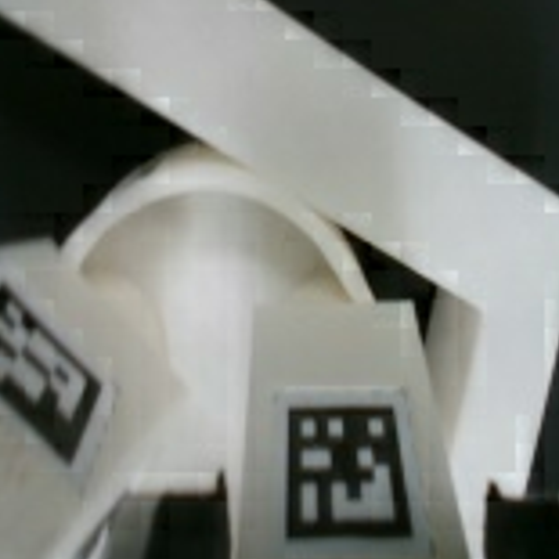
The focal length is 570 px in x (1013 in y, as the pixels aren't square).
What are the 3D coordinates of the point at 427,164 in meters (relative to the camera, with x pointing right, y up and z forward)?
(0.033, 0.015, 0.127)

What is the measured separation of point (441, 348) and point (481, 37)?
5.0cm

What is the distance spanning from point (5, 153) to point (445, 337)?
11.7 centimetres

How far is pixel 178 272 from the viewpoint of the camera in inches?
5.85

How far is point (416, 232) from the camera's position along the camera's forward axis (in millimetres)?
129

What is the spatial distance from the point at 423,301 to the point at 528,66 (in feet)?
0.155

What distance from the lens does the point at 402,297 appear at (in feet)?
0.534

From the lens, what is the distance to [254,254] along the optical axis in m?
0.148

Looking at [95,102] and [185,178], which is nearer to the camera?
[185,178]

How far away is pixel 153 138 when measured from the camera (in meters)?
0.152

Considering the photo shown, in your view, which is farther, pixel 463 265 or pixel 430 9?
pixel 430 9

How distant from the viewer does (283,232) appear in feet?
0.478

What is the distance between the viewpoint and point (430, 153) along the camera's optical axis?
4.97 inches

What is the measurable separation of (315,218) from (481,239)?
0.129 ft

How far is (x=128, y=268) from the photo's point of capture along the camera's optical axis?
0.146 m

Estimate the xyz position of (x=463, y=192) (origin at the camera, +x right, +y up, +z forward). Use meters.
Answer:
(0.042, 0.011, 0.128)

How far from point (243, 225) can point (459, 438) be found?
6.1 cm

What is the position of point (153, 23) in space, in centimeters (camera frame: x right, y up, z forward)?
(-2.6, 3.0, 11.8)

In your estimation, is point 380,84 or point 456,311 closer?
point 380,84

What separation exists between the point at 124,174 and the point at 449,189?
0.083 m

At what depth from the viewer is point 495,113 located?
156mm
